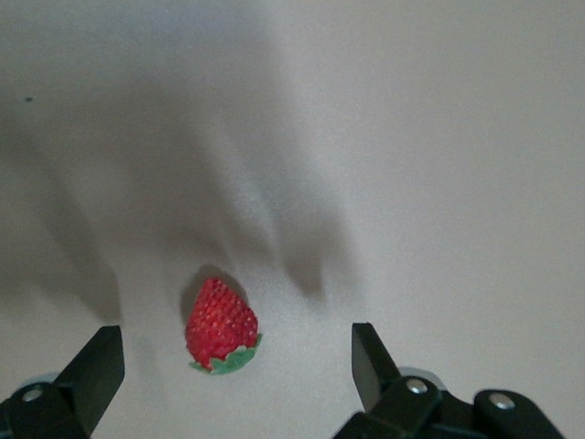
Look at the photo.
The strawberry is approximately three centimetres in width.
